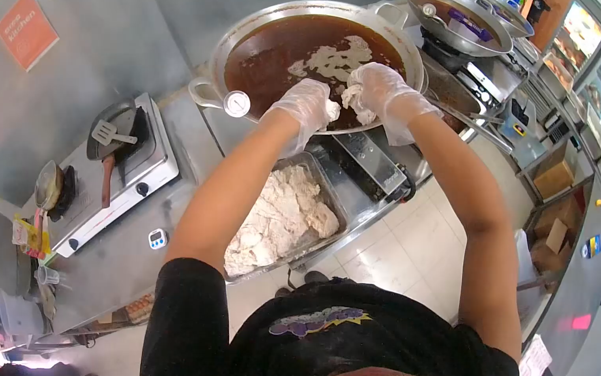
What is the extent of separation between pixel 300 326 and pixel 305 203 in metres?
0.414

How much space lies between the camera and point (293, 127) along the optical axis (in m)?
0.334

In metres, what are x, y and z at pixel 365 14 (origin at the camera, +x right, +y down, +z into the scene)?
(0.213, -0.550, 0.607)

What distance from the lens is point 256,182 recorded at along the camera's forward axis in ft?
0.977

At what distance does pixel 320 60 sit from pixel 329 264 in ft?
4.018

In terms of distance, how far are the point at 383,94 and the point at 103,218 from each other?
35.55 inches

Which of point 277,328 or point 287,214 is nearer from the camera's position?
point 277,328

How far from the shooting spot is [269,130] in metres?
0.313

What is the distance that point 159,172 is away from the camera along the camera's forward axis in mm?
666

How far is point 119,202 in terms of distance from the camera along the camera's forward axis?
64.0 centimetres

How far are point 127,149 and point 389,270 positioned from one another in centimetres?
156.4

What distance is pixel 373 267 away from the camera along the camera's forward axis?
1457 mm

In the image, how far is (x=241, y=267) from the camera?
2.006 feet

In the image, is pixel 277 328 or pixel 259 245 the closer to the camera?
pixel 277 328

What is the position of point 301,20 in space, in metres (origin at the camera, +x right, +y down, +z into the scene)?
(0.004, -0.533, 0.637)

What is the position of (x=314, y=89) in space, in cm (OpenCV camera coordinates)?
(2.4, -16.7, 38.6)

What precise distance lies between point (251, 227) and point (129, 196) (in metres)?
0.441

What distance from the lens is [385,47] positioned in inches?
23.01

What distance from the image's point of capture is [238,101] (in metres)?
0.435

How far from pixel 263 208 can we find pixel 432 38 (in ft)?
3.411
